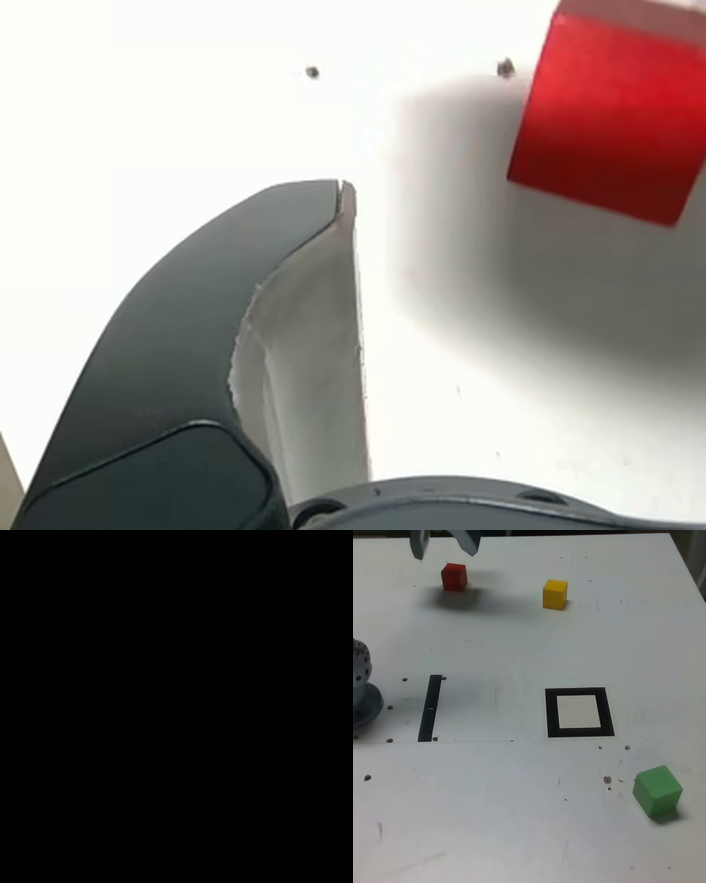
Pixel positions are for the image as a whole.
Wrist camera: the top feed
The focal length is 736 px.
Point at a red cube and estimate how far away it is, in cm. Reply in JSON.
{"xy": [626, 102], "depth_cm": 15.8}
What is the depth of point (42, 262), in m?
0.306
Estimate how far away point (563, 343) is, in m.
0.237
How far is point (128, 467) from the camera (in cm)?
7.1
